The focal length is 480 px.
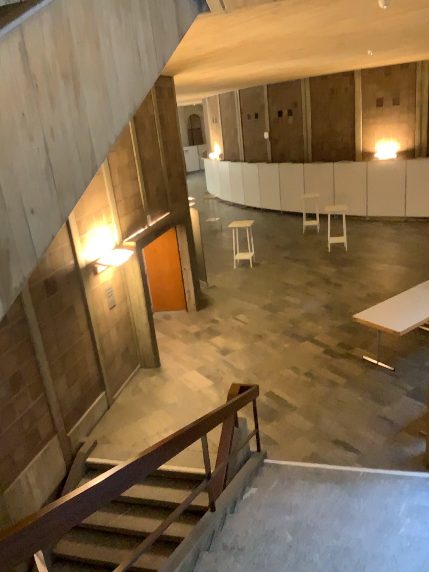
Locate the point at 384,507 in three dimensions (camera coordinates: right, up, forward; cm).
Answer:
(142, -189, 398)

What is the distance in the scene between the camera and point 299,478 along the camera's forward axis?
4543mm

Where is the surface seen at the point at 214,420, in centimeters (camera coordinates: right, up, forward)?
(1, -97, 330)

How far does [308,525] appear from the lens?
12.2ft

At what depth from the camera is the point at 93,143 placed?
2438 millimetres

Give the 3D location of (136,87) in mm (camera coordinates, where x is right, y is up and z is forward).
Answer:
(-468, 1168, 2895)

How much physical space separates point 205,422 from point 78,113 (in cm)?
206

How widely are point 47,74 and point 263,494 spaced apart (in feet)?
12.3

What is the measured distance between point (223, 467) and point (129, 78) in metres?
3.15

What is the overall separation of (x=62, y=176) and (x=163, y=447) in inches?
61.1

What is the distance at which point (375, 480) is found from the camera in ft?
14.4

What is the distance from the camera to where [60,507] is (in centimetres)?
179

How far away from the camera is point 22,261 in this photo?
1.88 m

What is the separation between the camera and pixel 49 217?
2.07m

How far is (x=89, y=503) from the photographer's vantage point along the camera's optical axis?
6.36 ft

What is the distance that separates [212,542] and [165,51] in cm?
351

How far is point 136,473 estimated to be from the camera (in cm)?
236
